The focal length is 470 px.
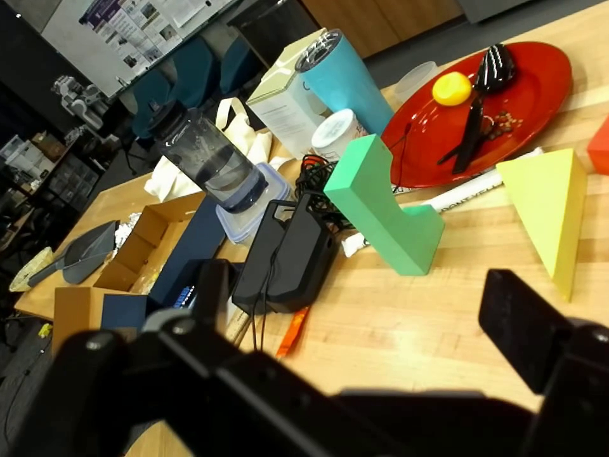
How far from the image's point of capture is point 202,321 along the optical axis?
116 mm

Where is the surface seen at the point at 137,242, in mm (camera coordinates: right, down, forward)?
(-420, 35, 1145)

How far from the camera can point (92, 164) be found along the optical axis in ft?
20.544

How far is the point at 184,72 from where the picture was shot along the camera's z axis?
5.738m

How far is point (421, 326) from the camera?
0.501 metres

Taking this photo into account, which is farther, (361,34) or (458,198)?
(361,34)

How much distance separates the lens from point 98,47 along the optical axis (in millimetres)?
6320

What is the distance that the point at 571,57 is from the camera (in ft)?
1.974

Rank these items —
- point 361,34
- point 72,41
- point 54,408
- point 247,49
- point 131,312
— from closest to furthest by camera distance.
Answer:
point 54,408, point 131,312, point 361,34, point 247,49, point 72,41

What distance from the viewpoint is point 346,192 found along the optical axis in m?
0.468

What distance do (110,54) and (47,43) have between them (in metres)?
1.116

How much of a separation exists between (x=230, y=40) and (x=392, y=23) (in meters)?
2.509

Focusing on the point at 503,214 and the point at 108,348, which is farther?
the point at 503,214

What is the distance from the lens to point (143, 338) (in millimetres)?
115

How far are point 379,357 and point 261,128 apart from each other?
0.840m

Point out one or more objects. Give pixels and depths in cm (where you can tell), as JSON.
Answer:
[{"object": "yellow wedge", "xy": [548, 196], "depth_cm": 44.7}, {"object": "green L-shaped block", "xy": [389, 212], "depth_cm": 49.8}, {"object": "red plate", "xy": [554, 76], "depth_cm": 57.6}, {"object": "water bottle", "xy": [210, 159]}, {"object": "orange strip", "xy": [293, 331], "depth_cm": 62.4}]

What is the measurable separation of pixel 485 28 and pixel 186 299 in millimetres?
2774

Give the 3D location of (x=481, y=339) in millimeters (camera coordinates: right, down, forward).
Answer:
(164, 103, 446)
